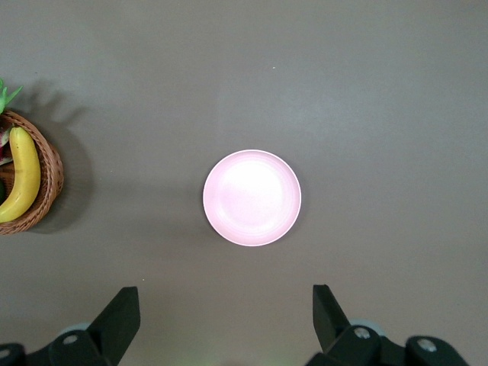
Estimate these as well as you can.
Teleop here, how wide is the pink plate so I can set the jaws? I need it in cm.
Close to 19.6 cm.

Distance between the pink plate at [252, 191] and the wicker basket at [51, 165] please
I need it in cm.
I get 38.4 cm.

